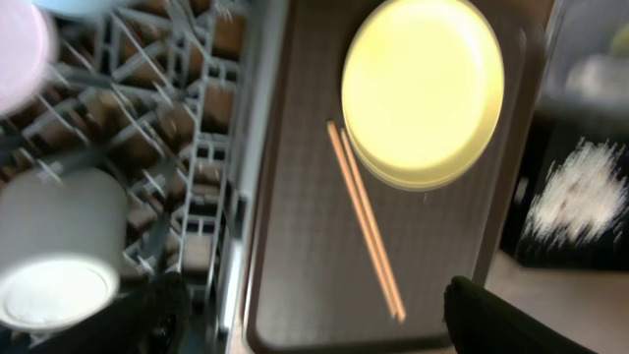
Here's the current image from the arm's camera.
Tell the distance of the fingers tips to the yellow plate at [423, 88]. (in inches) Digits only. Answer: 11.4
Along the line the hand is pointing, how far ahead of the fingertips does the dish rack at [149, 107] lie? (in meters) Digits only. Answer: 0.180
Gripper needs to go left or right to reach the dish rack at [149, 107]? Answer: left
